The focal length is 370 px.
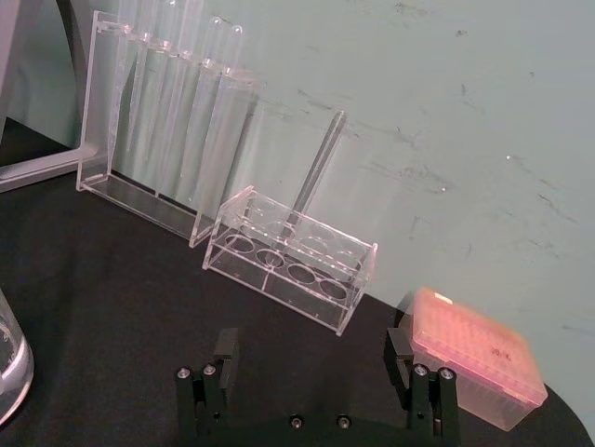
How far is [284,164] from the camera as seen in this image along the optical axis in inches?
16.09

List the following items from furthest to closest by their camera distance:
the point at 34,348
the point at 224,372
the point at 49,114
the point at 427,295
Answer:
1. the point at 49,114
2. the point at 427,295
3. the point at 34,348
4. the point at 224,372

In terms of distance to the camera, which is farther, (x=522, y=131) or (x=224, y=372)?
(x=522, y=131)

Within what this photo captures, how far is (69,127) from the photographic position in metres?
0.477

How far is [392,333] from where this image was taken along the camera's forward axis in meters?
0.158

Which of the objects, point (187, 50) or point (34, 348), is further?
point (187, 50)

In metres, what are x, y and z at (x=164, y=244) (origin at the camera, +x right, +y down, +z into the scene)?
(-0.136, 0.021, 0.379)

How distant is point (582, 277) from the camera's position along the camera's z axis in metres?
0.359

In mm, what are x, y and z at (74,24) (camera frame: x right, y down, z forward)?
(-218, -197, 359)

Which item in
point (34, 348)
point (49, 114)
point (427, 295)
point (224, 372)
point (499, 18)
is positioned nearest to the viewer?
point (224, 372)

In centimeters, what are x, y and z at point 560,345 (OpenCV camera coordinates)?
(28.5, 13.0, 39.0)

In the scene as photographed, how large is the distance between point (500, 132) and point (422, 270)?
0.160 meters

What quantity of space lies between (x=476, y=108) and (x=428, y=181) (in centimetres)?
7.9

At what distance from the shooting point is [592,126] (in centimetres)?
31.2

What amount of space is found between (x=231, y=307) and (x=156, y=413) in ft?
0.388

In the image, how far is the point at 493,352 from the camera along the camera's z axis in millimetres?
331

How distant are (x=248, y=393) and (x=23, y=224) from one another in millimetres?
254

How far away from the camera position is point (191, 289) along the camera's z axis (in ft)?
1.113

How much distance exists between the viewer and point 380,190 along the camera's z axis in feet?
1.268

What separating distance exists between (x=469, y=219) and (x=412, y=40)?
0.181 metres

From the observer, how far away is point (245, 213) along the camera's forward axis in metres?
0.421

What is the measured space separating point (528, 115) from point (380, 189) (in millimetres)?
147

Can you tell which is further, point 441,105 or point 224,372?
point 441,105
